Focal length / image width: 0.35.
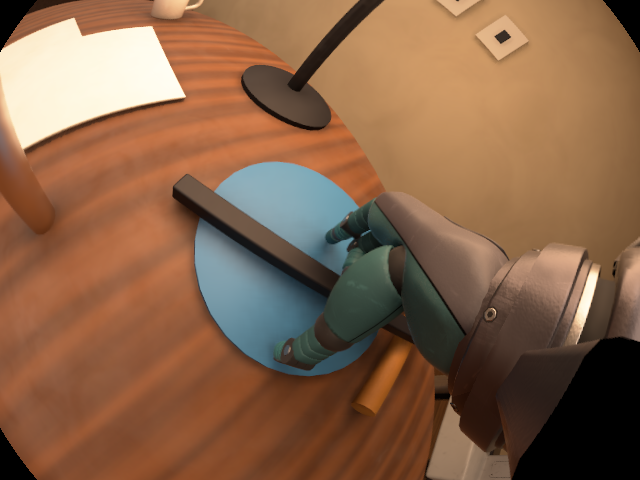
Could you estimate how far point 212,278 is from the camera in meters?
0.139

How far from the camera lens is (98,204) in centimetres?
10.4

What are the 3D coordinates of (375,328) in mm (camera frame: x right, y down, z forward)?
(23, 37, 87)

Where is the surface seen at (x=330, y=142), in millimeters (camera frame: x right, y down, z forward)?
(16, -144, 309)

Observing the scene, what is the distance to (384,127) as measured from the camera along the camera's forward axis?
1.112 meters

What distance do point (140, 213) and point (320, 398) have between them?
0.666ft

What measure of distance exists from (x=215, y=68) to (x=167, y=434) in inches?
15.71

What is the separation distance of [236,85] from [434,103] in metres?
1.073

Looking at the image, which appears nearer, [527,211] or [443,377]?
[443,377]

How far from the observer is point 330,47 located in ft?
0.717

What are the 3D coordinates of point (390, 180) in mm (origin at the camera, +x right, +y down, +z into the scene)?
(421, -355, 1258)

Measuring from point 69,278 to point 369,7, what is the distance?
15.37 inches

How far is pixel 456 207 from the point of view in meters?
1.098

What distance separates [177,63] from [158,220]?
0.240 metres

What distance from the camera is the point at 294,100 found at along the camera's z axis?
0.268 meters

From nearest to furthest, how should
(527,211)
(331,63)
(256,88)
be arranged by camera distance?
(256,88), (527,211), (331,63)

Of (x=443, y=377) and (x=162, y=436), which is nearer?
(x=162, y=436)

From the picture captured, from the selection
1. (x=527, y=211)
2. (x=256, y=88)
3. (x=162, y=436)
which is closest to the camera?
(x=162, y=436)

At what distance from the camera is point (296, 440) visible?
0.413ft

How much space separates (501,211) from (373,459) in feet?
4.230

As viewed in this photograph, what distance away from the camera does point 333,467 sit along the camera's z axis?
0.127 meters

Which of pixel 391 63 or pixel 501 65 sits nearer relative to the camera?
pixel 501 65

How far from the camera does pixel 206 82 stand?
20.8 centimetres
